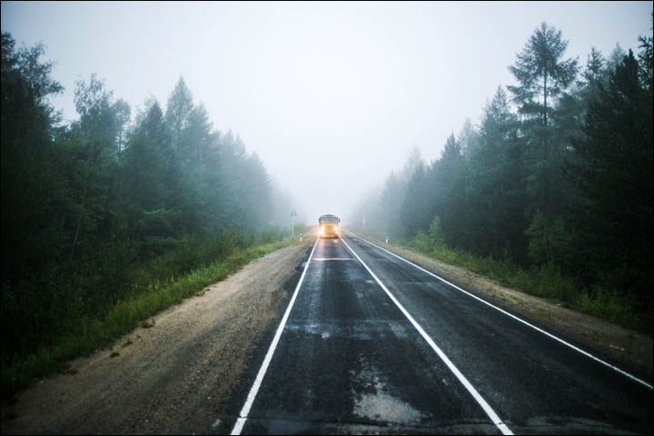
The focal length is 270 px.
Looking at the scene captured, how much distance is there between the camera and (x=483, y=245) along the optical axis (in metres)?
18.8

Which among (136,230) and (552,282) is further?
(136,230)

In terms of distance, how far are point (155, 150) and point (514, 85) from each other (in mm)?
25279

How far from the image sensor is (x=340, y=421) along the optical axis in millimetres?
3697

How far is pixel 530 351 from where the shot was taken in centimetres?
582

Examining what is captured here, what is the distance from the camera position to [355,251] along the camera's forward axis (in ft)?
75.2

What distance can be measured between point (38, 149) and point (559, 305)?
20.5m

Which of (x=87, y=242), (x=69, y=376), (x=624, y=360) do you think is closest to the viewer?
(x=69, y=376)

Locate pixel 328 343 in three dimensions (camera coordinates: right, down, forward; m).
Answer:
(0.03, 2.82, 6.09)

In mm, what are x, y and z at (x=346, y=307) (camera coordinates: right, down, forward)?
(621, 2847, 8641)

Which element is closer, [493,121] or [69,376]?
[69,376]

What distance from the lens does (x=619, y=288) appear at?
896 centimetres

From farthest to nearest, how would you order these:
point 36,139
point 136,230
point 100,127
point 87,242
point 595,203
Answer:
1. point 100,127
2. point 136,230
3. point 87,242
4. point 36,139
5. point 595,203

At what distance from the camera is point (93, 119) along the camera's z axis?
80.2ft

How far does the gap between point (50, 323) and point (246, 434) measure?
6.43m

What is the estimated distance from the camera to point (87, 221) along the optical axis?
531 inches

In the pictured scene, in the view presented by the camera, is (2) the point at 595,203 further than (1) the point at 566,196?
No

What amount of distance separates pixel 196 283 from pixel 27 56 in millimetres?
23937

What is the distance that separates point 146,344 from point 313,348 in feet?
12.1

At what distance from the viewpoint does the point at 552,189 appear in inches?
628

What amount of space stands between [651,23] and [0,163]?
2307 cm

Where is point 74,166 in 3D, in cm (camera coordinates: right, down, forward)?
(-1305, -266, 1405)

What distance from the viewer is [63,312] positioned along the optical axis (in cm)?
697
